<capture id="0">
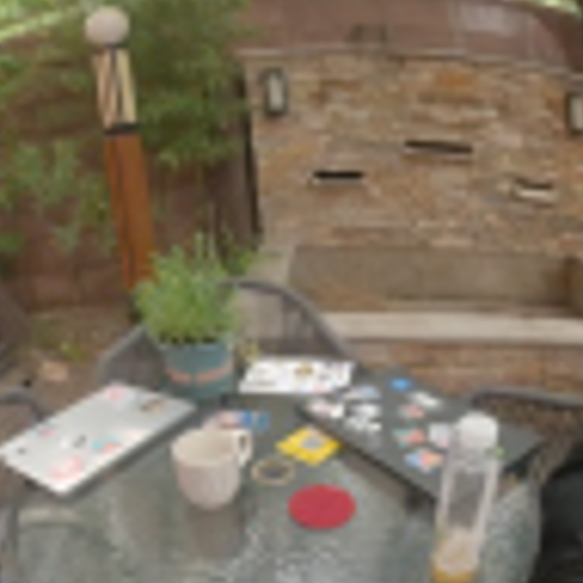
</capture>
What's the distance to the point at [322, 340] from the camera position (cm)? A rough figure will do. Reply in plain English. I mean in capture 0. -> Approximately 147 cm.
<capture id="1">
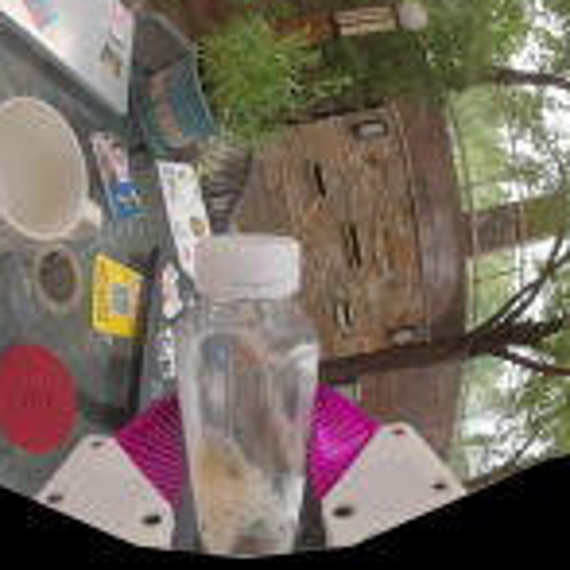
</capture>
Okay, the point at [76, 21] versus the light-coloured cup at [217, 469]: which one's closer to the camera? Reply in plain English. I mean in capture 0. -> Pretty sure it's the light-coloured cup at [217, 469].
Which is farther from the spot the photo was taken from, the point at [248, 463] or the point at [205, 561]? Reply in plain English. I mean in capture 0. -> My answer is the point at [248, 463].
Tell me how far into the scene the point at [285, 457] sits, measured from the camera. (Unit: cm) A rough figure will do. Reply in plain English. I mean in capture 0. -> That's 80 cm.
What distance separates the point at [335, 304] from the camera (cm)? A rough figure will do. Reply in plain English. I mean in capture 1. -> Around 361 cm.
